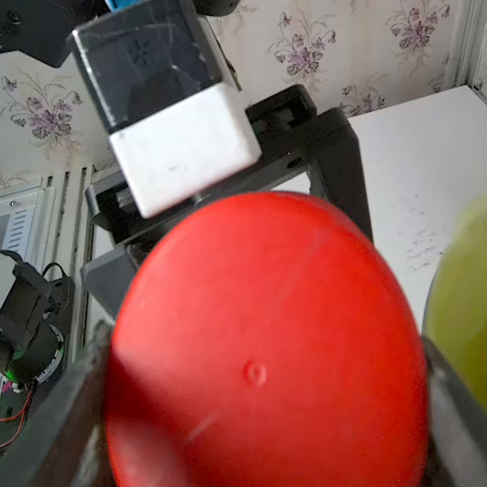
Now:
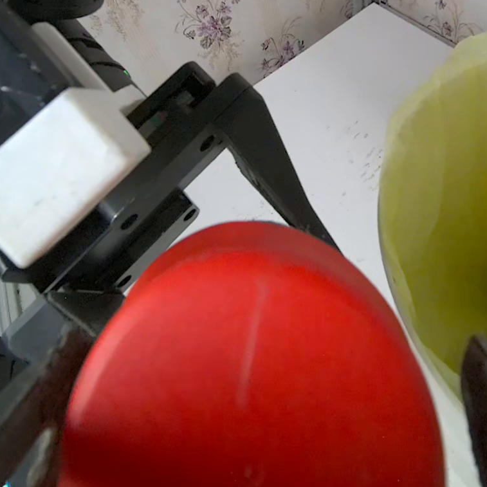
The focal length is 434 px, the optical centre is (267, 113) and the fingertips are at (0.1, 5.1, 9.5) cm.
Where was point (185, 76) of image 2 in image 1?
[292, 96]
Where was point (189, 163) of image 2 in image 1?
[273, 175]
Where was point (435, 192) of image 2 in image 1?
out of view
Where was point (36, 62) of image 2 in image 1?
[203, 53]
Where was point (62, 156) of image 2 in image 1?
[202, 136]
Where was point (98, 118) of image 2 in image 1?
[236, 114]
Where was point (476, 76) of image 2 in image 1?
out of view
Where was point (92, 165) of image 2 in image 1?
[222, 152]
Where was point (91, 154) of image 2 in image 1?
[224, 143]
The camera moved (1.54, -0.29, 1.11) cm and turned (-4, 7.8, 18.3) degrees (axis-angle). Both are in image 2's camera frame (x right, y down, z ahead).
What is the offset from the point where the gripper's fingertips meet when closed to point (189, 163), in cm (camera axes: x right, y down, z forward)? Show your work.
Match in image 1: (273, 175)
Lens distortion: small
With the camera's turn undone = (273, 175) rotated by (4, -7.8, -18.3) degrees = (229, 149)
Disparity in x = 229 - 189 = 40 px
Pixels from centre = 229 - 267 = -38 px
Depth = (focal length * move right - pixels from centre * move ahead) / disparity = (434 * 1.54 - (-38) * 1.11) / 40 = (668.36 - (-42.18)) / 40 = 710.54 / 40 = 17.8 cm
Right of the camera ≈ -3.2 cm
Down from the camera ≈ 1.9 cm
From the fingertips = (right, down, depth) - fingertips = (-3.2, 1.9, 17.8) - (0.1, 5.1, 9.5) = (-3.3, -3.2, 8.3) cm
Would the fingertips close on that exact spot? no
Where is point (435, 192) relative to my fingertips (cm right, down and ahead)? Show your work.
Match in image 1: out of view, so can't triangulate
Depth ≈ 29.8 cm
Right of the camera ≈ 11.5 cm
Down from the camera ≈ 5.0 cm
From the fingertips = (right, down, depth) - fingertips = (11.5, 5.0, 29.8) - (0.1, 5.1, 9.5) = (11.4, -0.1, 20.3) cm
Would the fingertips close on that exact spot? no
